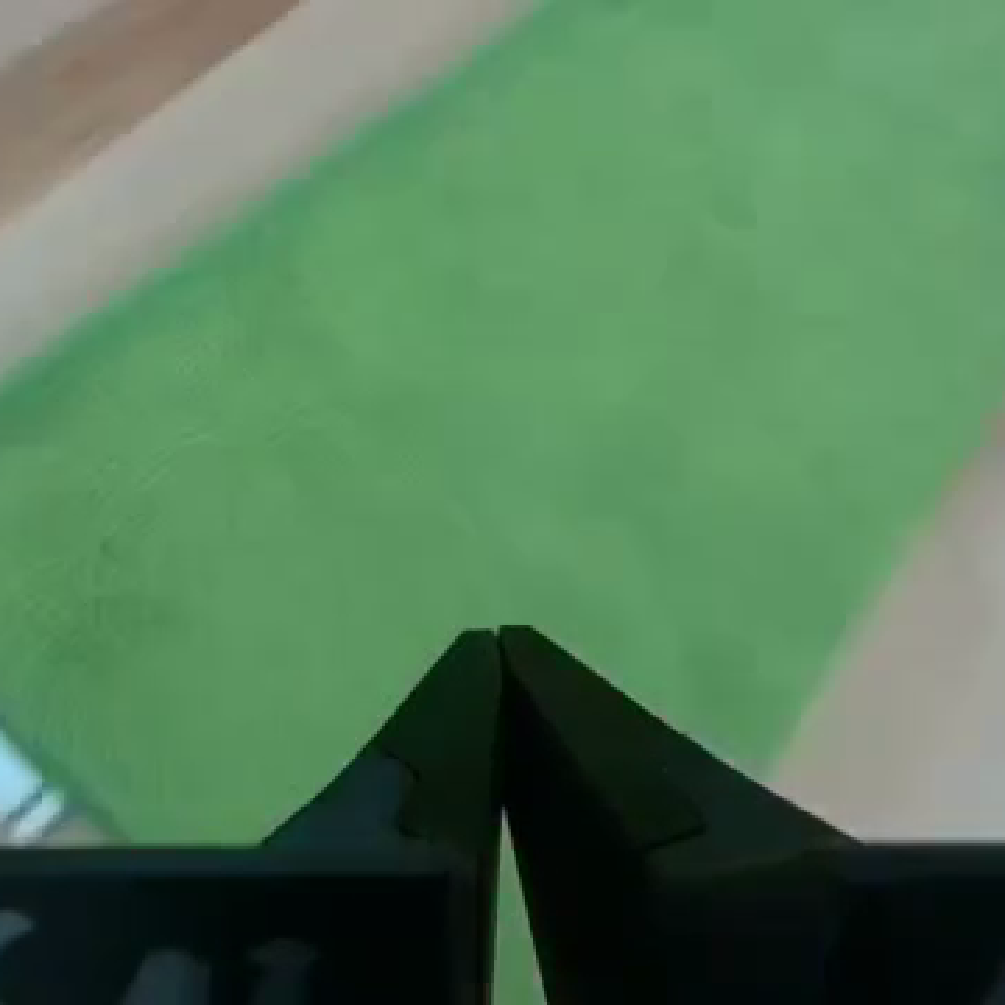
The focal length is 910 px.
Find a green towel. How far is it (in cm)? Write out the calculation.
Location: (570, 381)
Edges: (410, 104), (797, 714)
Apparent size = sqrt((797 - 410)^2 + (714 - 104)^2) = 722 px
Physical size: about 16.3 cm
Depth = focal length * physical size / apparent size = 910 * 16.3 / 722 = 20.5 cm
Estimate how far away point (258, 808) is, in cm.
15.6
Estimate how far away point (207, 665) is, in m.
0.161
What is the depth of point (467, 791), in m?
0.065
